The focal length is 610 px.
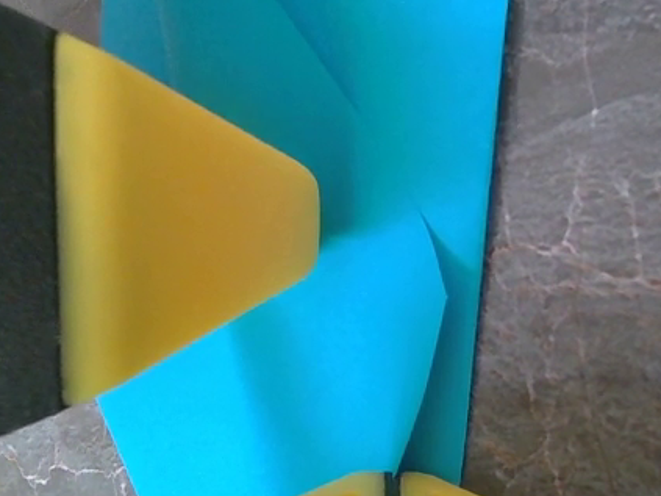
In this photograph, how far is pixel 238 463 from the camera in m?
0.11

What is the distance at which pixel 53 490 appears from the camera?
157mm

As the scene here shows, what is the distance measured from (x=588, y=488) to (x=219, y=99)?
86mm

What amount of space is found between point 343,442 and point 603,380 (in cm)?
4.3

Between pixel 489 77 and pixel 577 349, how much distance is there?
38 millimetres

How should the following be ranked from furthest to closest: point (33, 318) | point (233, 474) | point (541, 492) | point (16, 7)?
1. point (16, 7)
2. point (233, 474)
3. point (541, 492)
4. point (33, 318)

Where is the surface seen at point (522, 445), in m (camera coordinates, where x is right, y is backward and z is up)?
(0.027, -0.081, -0.027)

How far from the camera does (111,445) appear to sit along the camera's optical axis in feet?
0.46

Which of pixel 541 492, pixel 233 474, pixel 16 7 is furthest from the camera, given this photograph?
pixel 16 7

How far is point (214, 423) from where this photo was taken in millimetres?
117

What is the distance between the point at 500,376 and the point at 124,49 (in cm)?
10.0

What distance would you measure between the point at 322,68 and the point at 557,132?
39 mm

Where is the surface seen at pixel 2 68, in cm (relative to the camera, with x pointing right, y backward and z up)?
(-2.8, -5.5, 1.5)

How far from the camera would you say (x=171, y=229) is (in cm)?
6.6

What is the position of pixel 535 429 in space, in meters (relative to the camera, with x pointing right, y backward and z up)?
(0.028, -0.080, -0.025)

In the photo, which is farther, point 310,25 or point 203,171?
point 310,25

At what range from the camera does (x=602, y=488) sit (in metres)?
0.07

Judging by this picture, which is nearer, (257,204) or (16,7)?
(257,204)

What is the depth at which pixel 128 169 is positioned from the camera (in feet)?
0.20

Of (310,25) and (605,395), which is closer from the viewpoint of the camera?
(605,395)

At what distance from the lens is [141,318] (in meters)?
0.06

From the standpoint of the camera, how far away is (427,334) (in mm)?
87

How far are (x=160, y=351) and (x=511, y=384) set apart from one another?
0.152ft
